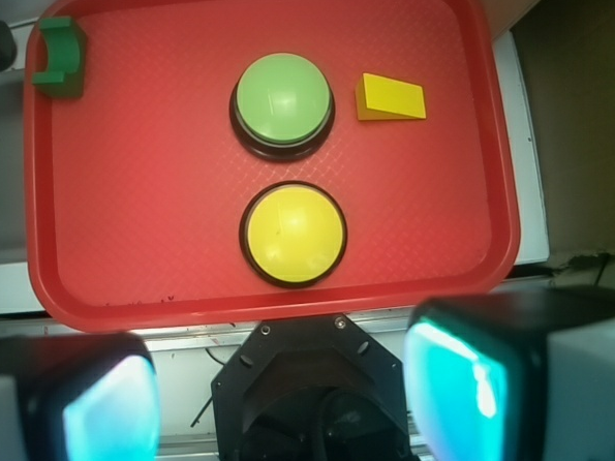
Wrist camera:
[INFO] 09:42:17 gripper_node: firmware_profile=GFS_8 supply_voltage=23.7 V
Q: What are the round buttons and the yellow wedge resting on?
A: Tray
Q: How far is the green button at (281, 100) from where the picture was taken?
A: 25.3 centimetres
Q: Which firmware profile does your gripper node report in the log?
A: The gripper node reports firmware profile GFS_8.
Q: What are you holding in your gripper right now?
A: Nothing
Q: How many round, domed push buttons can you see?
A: Two buttons
